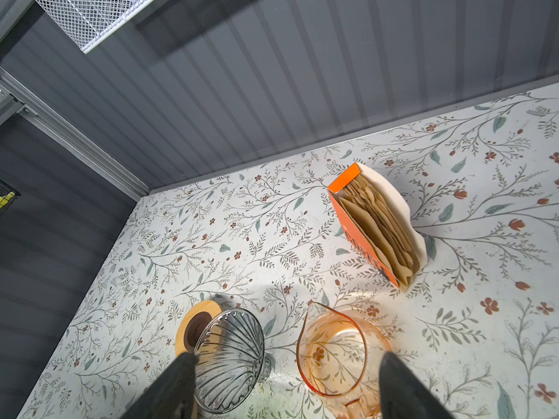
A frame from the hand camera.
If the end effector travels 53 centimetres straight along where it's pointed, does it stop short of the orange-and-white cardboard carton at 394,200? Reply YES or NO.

NO

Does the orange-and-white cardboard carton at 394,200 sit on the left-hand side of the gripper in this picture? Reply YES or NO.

NO

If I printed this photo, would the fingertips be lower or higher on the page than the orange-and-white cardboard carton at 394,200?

lower

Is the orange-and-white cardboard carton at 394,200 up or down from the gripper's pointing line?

down

